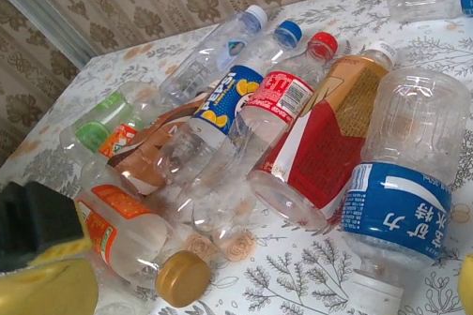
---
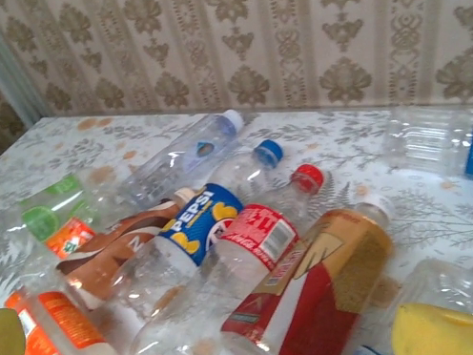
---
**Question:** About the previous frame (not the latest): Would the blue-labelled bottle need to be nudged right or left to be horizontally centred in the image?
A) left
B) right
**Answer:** A

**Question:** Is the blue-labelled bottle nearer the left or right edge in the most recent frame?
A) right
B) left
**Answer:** B

